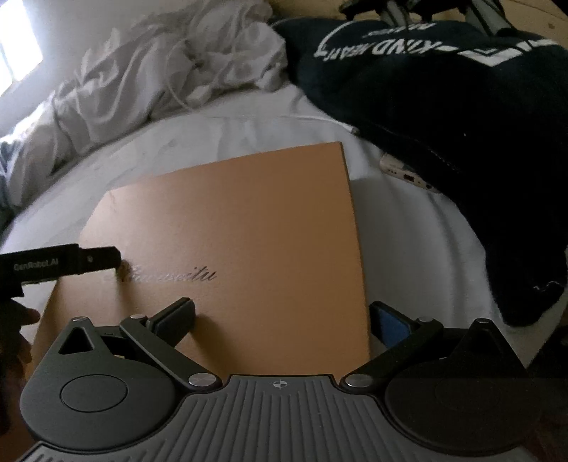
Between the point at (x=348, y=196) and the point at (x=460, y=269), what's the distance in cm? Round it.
about 9 centimetres
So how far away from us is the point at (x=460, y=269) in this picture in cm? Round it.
about 14 centimetres
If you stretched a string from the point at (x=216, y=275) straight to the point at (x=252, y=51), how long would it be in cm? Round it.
about 59 centimetres
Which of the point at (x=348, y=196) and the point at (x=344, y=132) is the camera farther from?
the point at (x=344, y=132)
